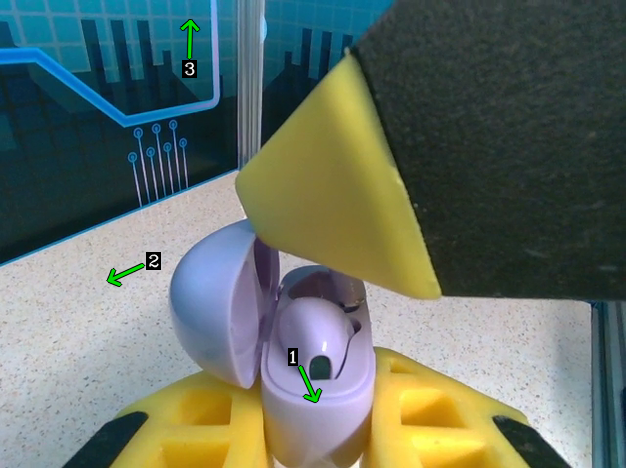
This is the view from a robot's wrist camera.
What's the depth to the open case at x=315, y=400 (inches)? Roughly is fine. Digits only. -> 2
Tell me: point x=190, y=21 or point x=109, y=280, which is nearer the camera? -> point x=109, y=280
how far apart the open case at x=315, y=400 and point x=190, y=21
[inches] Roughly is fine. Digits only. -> 29
